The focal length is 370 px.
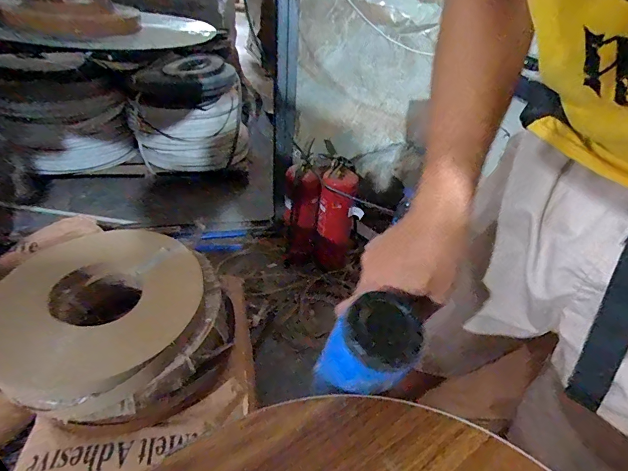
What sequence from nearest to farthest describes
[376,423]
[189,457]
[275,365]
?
[189,457]
[376,423]
[275,365]

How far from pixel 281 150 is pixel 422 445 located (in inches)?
49.79

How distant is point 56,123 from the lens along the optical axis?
1.50m

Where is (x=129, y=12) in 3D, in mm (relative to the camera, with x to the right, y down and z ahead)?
(-445, -541, 928)

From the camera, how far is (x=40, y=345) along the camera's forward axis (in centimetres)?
69.5

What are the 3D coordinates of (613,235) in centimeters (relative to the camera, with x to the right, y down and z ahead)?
(28.1, 0.0, 34.0)

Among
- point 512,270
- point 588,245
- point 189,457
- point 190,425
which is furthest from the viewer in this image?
point 190,425

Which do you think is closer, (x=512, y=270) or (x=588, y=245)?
(x=588, y=245)

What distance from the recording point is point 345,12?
126.5 centimetres

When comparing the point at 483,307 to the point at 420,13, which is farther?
the point at 420,13

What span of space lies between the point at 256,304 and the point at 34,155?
113.0 centimetres

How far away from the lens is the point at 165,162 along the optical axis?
1.75 m

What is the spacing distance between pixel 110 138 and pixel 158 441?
4.754 ft

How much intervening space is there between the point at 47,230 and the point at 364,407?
1.04 m

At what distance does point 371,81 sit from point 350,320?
4.308 feet

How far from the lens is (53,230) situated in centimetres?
103.3

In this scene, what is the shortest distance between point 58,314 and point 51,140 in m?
1.08

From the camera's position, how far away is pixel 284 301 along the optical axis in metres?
1.34

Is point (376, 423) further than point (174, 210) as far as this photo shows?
No

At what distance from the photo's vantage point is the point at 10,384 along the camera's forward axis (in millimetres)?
642

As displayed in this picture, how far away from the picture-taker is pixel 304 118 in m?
1.41

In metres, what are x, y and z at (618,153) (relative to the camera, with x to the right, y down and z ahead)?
(0.263, -0.070, 0.312)

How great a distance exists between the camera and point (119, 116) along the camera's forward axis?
1.65m
